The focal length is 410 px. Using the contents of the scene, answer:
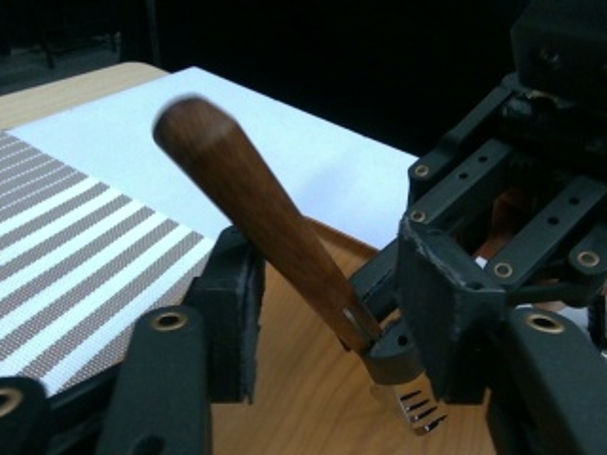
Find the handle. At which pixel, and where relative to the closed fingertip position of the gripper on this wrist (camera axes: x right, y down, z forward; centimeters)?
[262, 215], offset (-1.4, -1.0, -4.0)

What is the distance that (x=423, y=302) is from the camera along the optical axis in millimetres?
84

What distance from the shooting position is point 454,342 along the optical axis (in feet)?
0.242

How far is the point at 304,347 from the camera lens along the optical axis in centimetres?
24.7

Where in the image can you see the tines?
(418,408)

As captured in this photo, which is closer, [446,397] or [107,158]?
[446,397]

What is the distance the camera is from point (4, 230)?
269mm

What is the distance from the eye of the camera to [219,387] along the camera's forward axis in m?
0.076

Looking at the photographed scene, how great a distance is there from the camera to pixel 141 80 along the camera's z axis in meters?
0.502

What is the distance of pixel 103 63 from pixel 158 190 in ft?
7.254

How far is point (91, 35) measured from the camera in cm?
227.0

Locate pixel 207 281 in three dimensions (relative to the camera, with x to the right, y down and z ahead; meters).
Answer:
(-0.018, 0.010, 0.075)

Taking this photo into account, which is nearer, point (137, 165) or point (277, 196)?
point (277, 196)

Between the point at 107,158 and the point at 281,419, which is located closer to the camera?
the point at 281,419

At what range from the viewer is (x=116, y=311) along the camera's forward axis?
0.241 m

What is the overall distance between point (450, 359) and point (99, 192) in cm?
31.1

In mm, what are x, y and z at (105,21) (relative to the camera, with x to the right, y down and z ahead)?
(-1127, -1169, 2297)

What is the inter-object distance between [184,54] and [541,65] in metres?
1.270

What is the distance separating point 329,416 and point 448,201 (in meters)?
0.134
